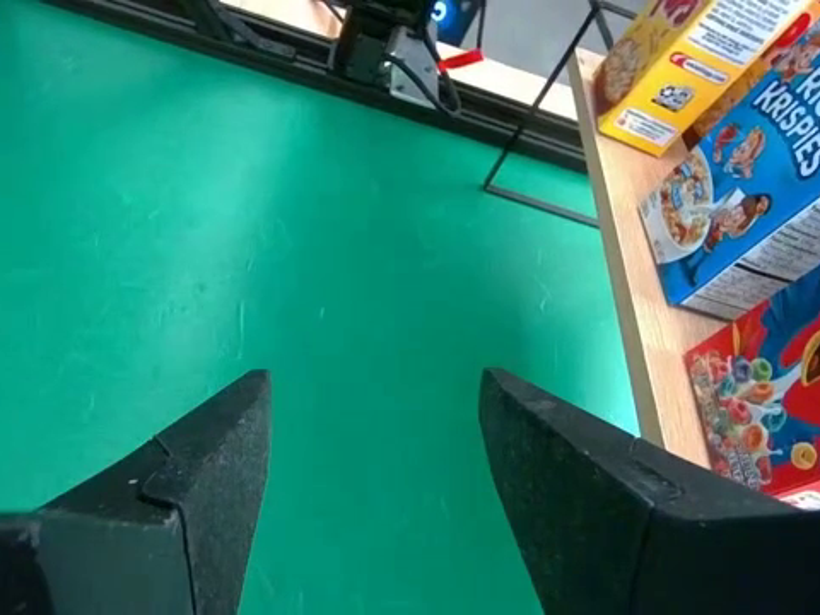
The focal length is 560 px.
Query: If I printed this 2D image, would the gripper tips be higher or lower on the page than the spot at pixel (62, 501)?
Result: Higher.
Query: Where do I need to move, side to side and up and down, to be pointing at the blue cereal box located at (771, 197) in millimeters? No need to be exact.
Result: 167 mm to the right, 19 mm up.
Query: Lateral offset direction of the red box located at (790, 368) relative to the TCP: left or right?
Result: Right.
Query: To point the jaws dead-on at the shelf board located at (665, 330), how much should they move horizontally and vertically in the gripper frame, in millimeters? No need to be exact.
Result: 142 mm to the right, 44 mm down.
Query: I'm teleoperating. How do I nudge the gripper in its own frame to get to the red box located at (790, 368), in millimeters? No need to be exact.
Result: 151 mm to the right, 33 mm down, 80 mm forward.
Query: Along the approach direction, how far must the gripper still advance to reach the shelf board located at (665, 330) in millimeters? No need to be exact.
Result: 140 mm.
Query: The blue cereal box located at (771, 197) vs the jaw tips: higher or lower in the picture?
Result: Higher.
